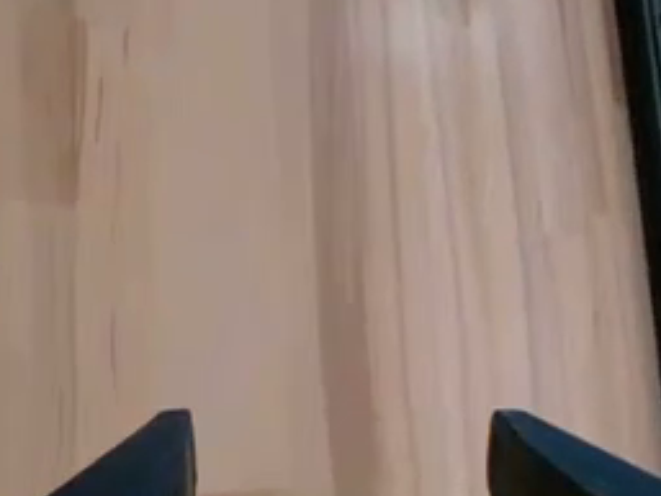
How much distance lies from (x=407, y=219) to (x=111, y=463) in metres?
0.331

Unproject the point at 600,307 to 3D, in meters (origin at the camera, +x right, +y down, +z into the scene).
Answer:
(0.159, 0.036, 0.503)

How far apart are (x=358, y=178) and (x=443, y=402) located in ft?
0.372

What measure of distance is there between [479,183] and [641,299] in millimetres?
159

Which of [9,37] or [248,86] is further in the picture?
[248,86]

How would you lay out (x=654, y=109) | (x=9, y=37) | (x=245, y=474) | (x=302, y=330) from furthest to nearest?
(x=654, y=109) > (x=302, y=330) > (x=245, y=474) > (x=9, y=37)

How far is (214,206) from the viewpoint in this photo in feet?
1.094

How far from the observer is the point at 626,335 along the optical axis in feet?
1.694

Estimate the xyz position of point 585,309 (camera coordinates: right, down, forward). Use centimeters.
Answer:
(14.7, 3.7, 49.3)

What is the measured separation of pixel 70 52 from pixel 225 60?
7.0 cm

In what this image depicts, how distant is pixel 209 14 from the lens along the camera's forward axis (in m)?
0.354

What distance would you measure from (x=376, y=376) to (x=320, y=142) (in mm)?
108

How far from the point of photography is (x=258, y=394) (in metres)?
0.328

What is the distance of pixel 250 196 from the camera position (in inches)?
13.65

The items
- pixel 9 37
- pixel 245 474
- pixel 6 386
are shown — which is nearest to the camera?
pixel 6 386

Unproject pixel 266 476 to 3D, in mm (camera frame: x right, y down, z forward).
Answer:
(-26, 90, 322)

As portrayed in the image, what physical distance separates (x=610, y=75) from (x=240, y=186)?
0.323 meters

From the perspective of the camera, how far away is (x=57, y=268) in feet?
0.931

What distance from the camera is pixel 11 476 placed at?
0.258m

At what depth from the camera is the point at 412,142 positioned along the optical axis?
0.421 metres

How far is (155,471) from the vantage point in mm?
81

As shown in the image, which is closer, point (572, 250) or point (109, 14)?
point (109, 14)
